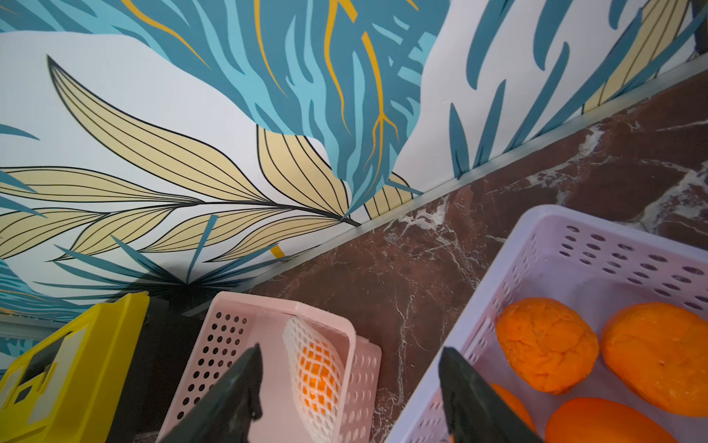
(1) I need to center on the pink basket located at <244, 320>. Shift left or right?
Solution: Left
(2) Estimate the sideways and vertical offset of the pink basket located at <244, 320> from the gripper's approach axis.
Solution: Left by 171 millimeters, then down by 234 millimeters
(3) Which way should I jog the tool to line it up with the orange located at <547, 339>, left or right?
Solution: Right
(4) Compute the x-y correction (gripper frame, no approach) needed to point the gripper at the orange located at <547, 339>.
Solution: Right by 140 millimeters, then down by 62 millimeters
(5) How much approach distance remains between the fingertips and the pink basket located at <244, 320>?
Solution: Approx. 231 millimeters
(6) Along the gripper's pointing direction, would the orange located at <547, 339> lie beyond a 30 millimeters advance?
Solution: Yes
